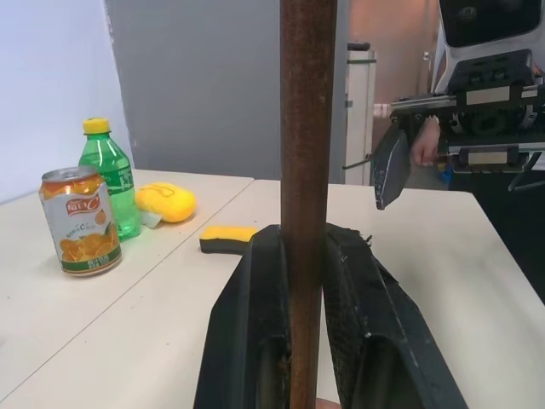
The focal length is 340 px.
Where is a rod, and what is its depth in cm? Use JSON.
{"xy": [307, 21], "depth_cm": 7.2}
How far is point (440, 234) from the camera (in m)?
0.430
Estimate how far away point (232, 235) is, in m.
0.415
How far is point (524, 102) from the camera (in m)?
0.168
